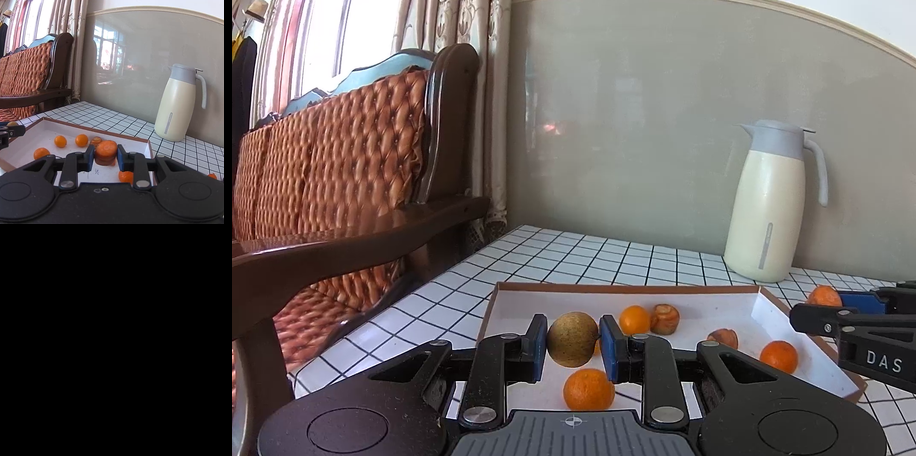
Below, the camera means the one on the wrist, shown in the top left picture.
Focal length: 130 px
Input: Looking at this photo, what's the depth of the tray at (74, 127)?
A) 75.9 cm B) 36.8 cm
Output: B) 36.8 cm
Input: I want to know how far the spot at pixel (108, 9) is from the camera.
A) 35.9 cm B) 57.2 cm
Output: B) 57.2 cm
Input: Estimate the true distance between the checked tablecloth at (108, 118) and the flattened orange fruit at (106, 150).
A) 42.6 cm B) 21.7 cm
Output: A) 42.6 cm
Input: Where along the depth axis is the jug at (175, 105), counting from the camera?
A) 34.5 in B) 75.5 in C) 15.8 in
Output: C) 15.8 in
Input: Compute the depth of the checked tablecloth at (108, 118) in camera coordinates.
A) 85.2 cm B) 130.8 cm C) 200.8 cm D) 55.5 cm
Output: D) 55.5 cm
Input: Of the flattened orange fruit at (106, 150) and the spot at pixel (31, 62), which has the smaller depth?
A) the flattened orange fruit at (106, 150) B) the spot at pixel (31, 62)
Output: A) the flattened orange fruit at (106, 150)
